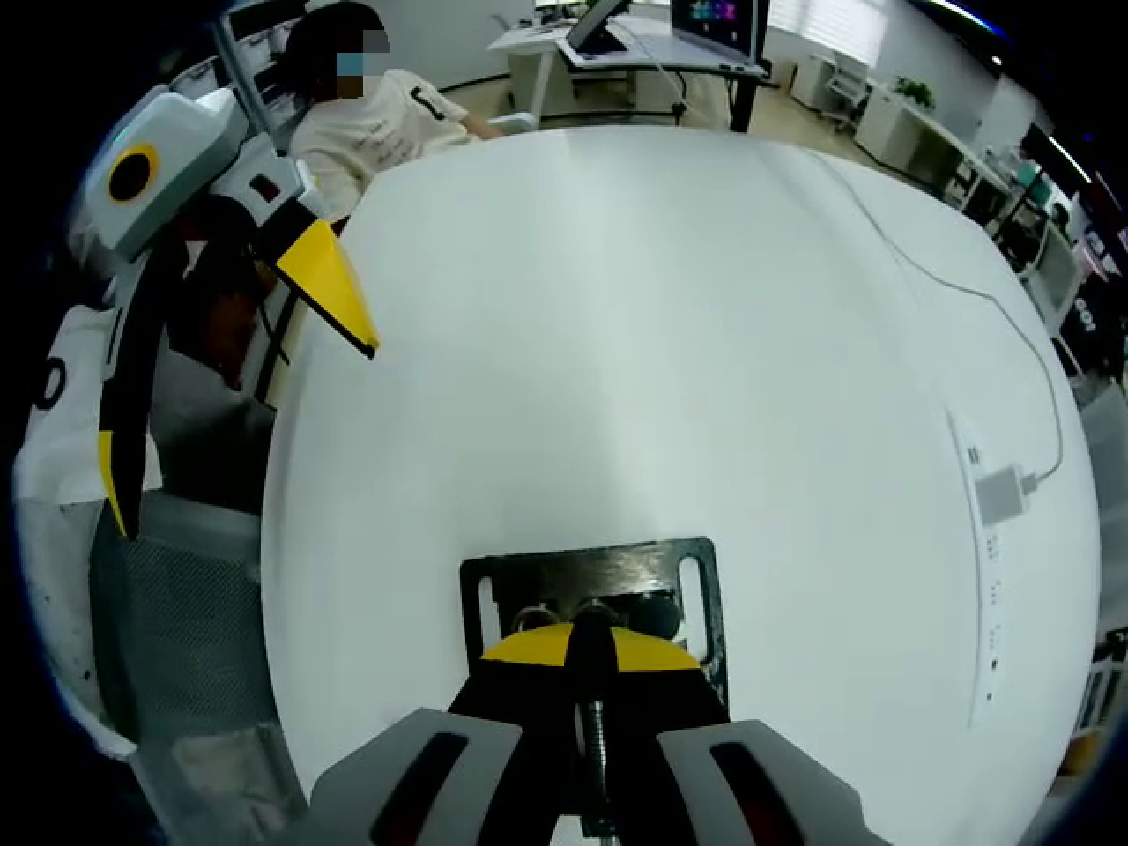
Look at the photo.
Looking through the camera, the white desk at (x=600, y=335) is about 0.24 metres away.
